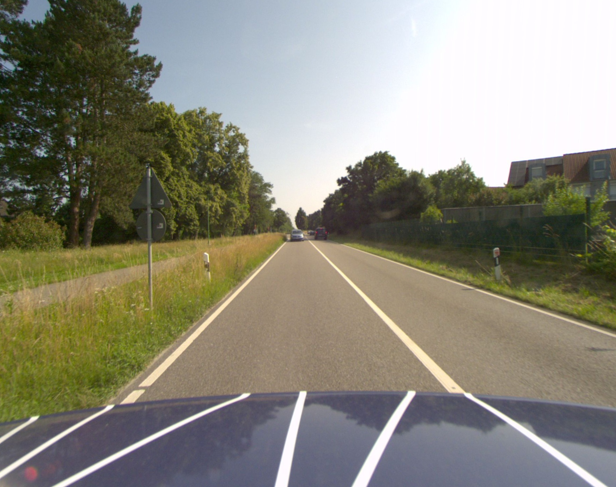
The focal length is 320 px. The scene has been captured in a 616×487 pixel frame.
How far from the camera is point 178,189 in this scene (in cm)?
3751

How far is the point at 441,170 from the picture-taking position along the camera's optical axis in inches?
1658

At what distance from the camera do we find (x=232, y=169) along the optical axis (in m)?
45.5

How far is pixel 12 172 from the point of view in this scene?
2266 cm

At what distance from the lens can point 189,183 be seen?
1566 inches

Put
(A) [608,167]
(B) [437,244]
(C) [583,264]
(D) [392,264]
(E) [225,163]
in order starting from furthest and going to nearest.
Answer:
(E) [225,163] → (A) [608,167] → (B) [437,244] → (D) [392,264] → (C) [583,264]

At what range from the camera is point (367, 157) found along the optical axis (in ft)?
174

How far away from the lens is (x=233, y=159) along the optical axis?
45.4 metres

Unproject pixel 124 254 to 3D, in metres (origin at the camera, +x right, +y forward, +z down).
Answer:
(-9.85, 17.06, 0.57)

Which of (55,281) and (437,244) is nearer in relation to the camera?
(55,281)

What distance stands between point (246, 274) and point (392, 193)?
32040mm

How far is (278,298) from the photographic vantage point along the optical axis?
316 inches

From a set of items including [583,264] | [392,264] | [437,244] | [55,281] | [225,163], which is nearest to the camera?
[583,264]

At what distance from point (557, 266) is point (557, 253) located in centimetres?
39

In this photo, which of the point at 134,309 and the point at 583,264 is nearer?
the point at 134,309

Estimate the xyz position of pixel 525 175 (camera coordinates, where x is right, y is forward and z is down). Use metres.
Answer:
(26.69, 39.48, -8.36)

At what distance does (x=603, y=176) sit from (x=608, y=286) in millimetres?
44791

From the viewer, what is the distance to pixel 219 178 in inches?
1863

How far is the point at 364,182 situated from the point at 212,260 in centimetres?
4655

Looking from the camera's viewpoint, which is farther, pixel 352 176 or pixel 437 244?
pixel 352 176

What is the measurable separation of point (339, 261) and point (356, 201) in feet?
129

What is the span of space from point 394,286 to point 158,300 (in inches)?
243

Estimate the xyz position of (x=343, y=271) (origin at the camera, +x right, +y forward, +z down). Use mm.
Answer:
(1377, 12753, 1072)
